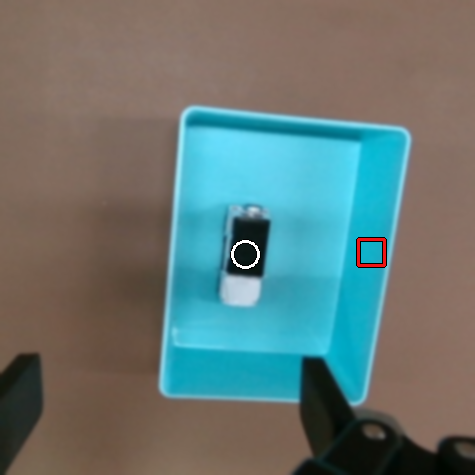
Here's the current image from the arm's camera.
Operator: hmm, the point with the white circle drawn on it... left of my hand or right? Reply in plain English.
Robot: Relative to the gripper, the point with the white circle drawn on it is on the right.
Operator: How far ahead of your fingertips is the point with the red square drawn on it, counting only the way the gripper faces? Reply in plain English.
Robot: Along the tool axis, the point with the red square drawn on it sits beyond the tool tip by 34.3cm.
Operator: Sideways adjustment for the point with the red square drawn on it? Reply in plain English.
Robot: Relative to the jaws, the side-to-side position of the point with the red square drawn on it is 20.9cm right.
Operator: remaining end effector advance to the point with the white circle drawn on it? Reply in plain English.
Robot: Counting only the direction the gripper points, the point with the white circle drawn on it is ahead of the jaw tips by 35.2cm.
